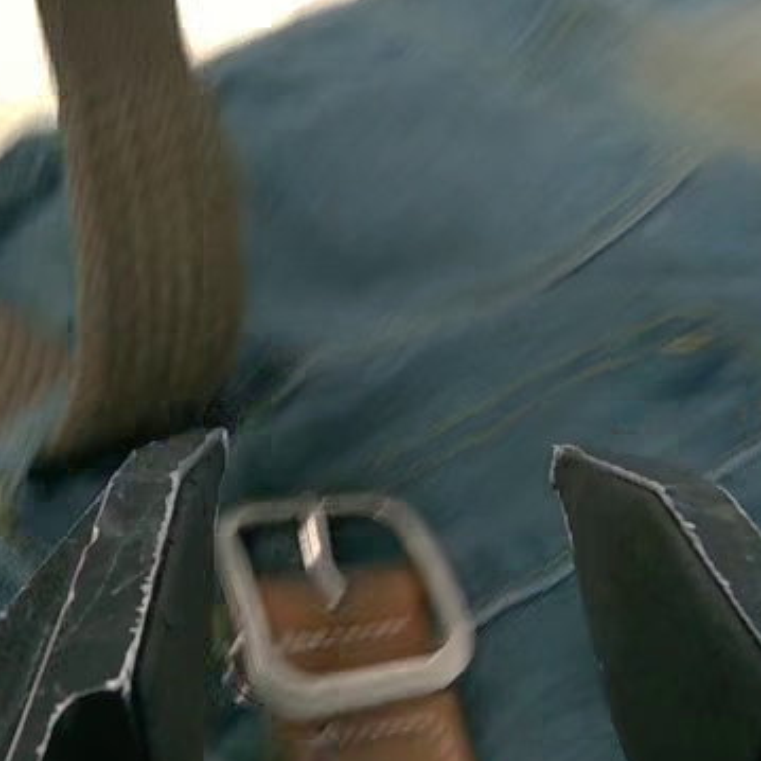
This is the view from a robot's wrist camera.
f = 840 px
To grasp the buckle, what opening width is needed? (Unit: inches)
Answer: Around 1.7 inches.
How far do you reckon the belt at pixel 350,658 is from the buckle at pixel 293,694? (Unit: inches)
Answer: Around 0.5 inches.
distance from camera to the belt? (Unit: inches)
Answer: Around 5.9 inches.
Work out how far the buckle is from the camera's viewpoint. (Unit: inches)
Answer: Around 5.7 inches.
